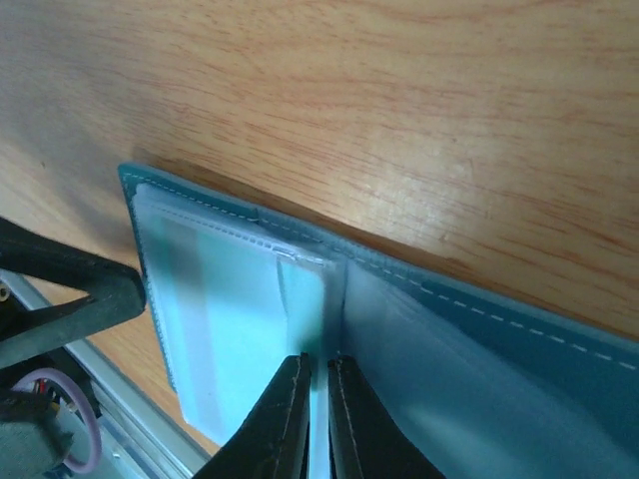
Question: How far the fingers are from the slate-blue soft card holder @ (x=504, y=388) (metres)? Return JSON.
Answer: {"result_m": 0.043}

